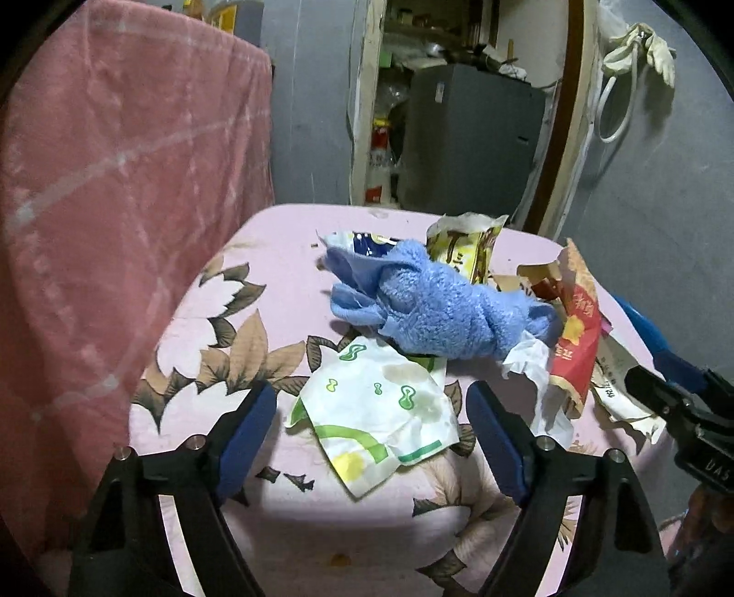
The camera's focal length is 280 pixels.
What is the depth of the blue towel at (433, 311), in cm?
15.1
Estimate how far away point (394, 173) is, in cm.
154.9
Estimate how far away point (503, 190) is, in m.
1.118
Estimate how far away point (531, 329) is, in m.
0.144
